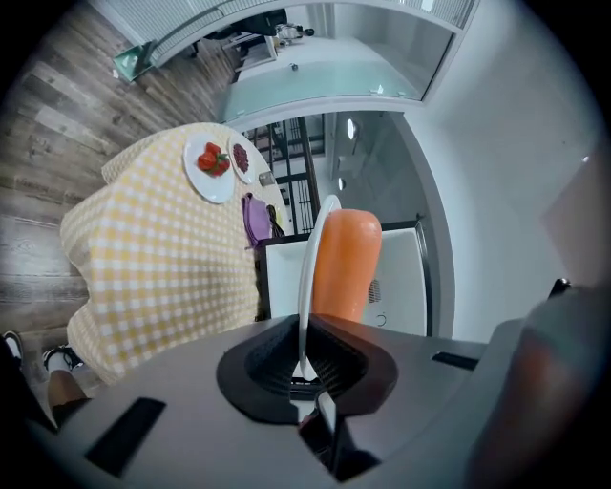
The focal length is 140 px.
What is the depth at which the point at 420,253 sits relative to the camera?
294 millimetres

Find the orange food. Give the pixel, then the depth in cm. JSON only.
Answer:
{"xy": [346, 260], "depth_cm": 9.4}

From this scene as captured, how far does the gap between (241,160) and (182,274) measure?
33.1cm

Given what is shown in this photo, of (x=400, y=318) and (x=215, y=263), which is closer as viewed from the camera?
(x=215, y=263)

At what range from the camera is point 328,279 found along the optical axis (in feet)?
0.314

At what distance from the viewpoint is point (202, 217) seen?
21.4 centimetres

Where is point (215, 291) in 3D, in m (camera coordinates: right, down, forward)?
(-0.153, 0.082, 0.219)

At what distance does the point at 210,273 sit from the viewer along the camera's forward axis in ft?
0.711

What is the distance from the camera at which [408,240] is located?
32.6 cm

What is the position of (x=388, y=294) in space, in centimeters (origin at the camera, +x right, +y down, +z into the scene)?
(30.0, 18.1, 45.8)

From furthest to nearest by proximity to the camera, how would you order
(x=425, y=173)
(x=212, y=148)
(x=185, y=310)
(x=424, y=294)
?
(x=425, y=173), (x=424, y=294), (x=212, y=148), (x=185, y=310)

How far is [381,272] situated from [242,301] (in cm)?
45.5

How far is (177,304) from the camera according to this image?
143 millimetres

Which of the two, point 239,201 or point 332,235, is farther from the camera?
point 239,201

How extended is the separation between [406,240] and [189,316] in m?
0.475

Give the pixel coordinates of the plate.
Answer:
(306, 277)

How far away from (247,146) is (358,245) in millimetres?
504

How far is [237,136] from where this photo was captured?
0.336 m

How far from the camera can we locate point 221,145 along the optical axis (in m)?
0.265
